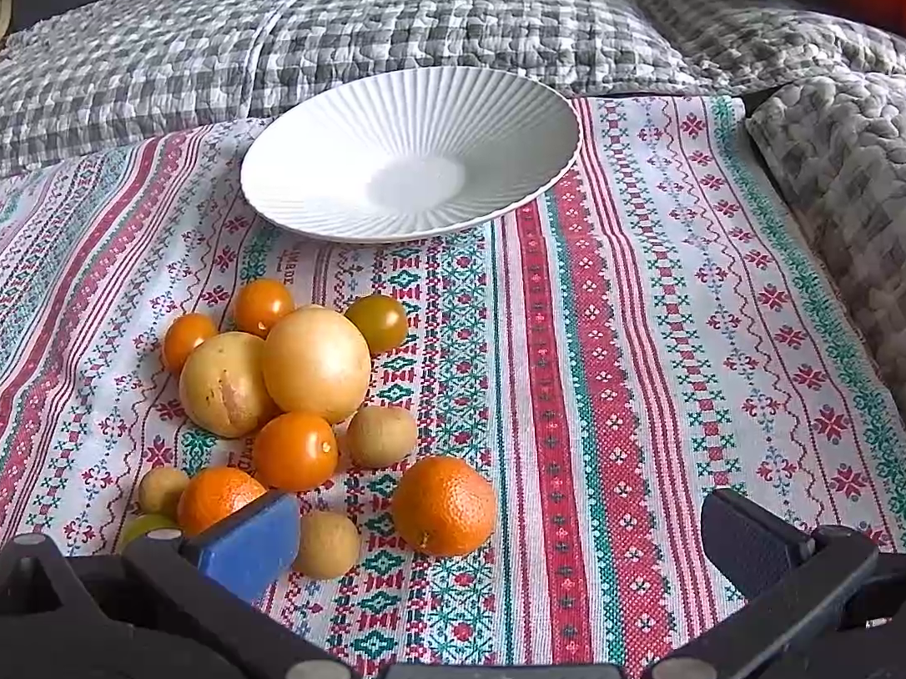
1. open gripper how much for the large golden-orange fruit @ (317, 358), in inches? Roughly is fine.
About 2 in.
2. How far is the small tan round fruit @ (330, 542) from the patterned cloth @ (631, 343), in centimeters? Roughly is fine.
About 16 cm.
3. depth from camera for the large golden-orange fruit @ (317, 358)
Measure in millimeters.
About 249 mm.
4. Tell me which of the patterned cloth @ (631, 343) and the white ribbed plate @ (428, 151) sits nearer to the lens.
The patterned cloth.
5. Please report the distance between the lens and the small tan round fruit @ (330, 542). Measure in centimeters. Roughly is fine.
About 21 cm.
